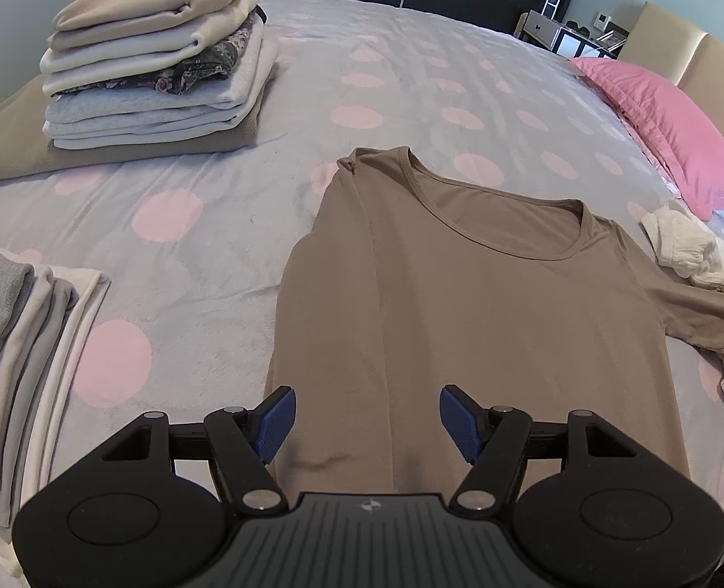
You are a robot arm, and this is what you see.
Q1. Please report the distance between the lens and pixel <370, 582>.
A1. Approximately 1.6 inches.

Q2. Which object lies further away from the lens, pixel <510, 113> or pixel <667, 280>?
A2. Pixel <510, 113> sits farther back.

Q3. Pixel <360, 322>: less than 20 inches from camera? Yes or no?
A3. yes

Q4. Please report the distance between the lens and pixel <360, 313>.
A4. 10.5 inches.

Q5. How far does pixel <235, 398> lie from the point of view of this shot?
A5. I'd say 9.0 inches.

